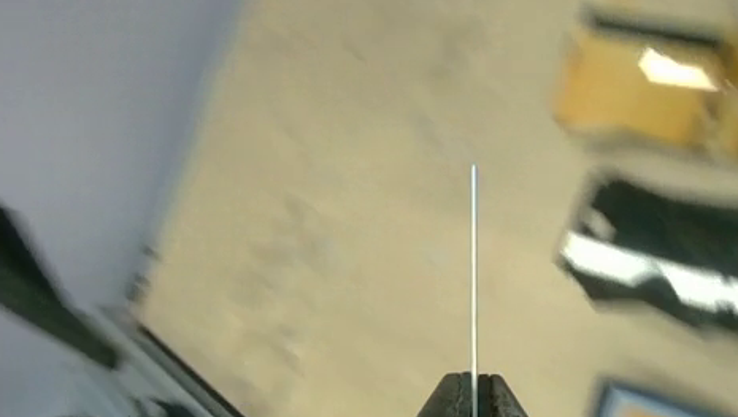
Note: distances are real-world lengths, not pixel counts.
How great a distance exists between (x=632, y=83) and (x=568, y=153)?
6.2 cm

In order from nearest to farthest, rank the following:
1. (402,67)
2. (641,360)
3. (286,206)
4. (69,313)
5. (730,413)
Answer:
(69,313)
(730,413)
(641,360)
(402,67)
(286,206)

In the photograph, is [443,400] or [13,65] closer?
[443,400]

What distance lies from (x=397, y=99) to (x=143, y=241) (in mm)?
387

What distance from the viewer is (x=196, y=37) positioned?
75.8cm

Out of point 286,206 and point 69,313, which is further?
point 286,206

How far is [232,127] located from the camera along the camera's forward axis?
669 millimetres

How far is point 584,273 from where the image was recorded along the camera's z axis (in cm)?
34.3

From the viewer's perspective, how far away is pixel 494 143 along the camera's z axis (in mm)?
443

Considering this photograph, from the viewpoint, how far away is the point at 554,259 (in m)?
0.390

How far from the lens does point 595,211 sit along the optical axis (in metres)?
0.346

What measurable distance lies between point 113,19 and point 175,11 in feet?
0.196

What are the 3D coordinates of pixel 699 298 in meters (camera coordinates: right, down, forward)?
(0.151, 0.041, 0.294)

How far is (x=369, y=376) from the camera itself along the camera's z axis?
1.557 feet

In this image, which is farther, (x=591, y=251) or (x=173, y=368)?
(x=173, y=368)

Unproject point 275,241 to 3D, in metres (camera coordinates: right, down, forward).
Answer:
(-0.074, 0.029, 0.585)

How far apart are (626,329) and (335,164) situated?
27.7cm

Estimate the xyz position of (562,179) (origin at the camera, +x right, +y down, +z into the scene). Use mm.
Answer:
(115, -17, 399)

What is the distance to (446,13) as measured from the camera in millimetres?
502

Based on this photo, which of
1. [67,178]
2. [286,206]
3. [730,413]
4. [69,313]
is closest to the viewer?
[69,313]

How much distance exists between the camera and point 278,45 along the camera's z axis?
2.126ft

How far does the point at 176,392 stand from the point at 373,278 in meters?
0.247

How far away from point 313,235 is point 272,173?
0.280 ft
